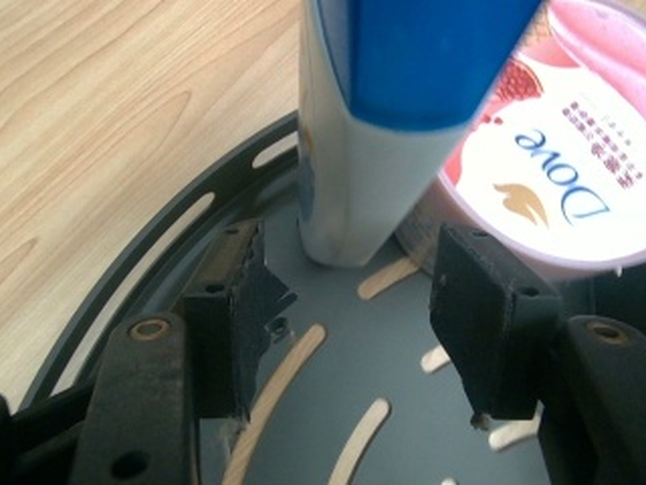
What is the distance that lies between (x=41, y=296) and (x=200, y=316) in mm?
150

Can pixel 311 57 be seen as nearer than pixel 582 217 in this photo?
Yes

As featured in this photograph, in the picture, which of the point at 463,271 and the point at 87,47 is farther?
the point at 87,47

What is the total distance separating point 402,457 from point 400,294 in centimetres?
6.7

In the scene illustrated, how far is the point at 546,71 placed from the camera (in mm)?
140

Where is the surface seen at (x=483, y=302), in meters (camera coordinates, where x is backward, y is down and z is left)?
(-0.082, 0.011, -0.030)

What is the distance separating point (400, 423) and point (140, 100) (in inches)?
7.50

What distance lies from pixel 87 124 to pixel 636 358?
22.4 cm

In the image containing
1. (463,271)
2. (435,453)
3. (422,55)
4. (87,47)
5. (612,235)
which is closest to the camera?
(422,55)

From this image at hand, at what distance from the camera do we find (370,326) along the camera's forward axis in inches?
7.48

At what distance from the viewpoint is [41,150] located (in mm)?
200

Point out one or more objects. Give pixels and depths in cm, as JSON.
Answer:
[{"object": "blue cap", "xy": [388, 122], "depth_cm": 6.7}]

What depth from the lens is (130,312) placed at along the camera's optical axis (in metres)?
0.182

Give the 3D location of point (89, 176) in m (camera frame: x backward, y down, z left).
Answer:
(-0.199, -0.030, 0.108)

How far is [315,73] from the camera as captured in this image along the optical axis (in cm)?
7.3

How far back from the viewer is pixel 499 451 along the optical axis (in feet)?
0.595

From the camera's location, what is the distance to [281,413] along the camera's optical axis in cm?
17.9

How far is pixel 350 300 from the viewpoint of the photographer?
0.192 meters
